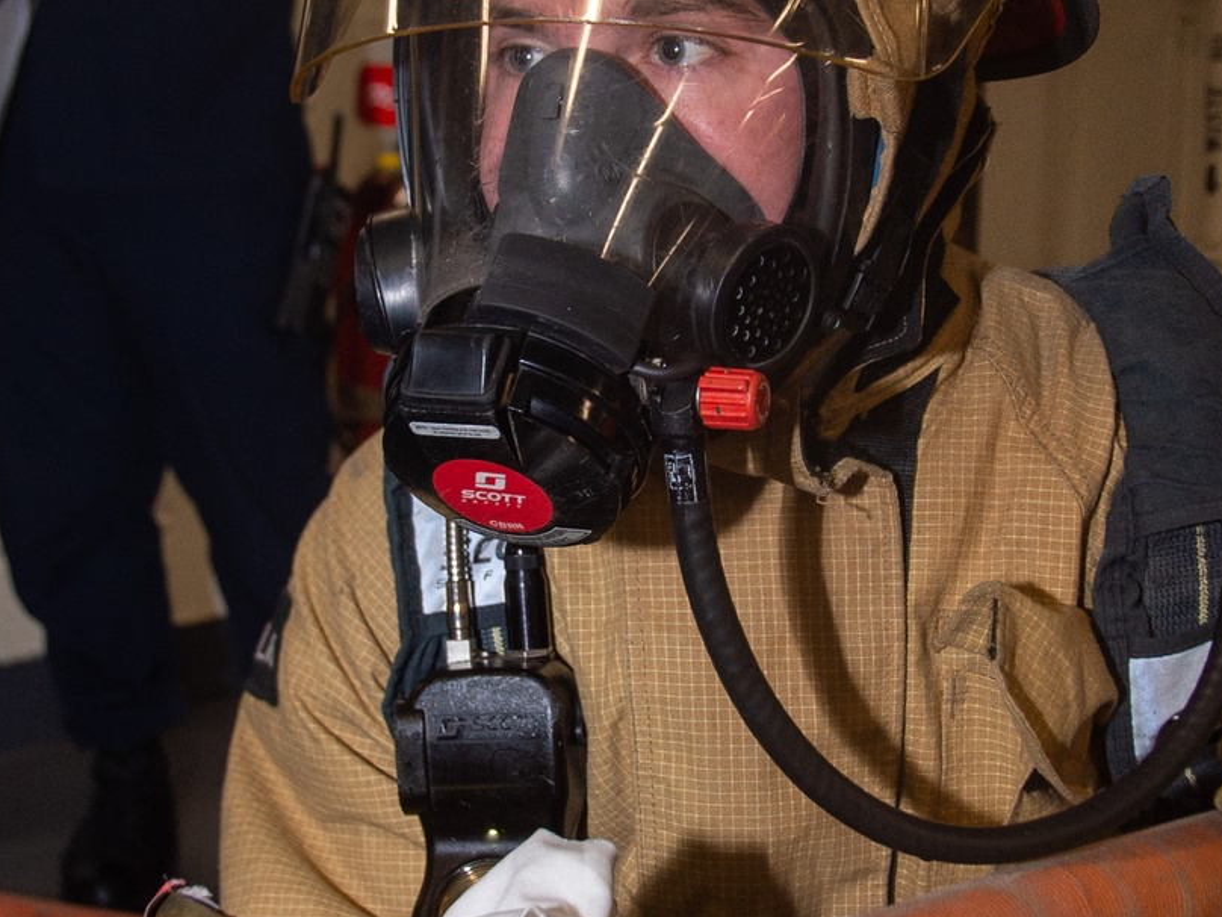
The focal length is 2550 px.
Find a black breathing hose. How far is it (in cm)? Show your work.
Position in the image: (888, 816)
Endpoints: (700, 639), (1201, 752)
Size in the image = √((1201 − 700)² + (752 − 639)²) = 514 px
True size ≈ 17.6 cm
Depth = focal length × true size ÷ size in the image = 2550 × 17.6 ÷ 514 = 87.3 cm
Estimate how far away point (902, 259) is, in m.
0.978
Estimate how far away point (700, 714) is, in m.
0.977
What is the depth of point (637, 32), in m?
0.933
